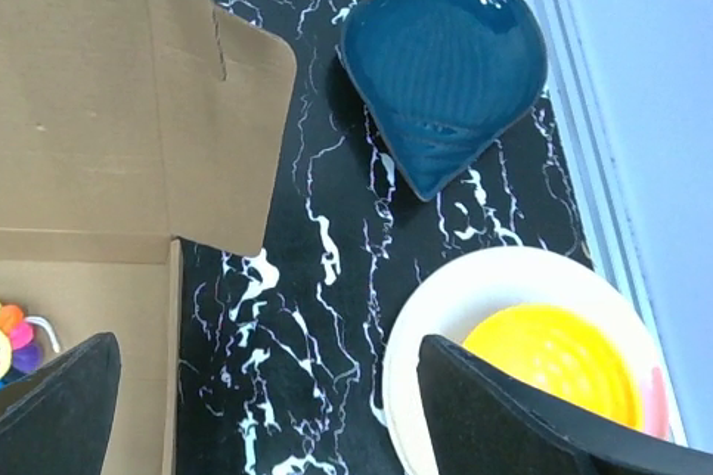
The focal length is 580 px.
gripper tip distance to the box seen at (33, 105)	17.1 cm
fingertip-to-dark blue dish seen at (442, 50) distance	39.2 cm
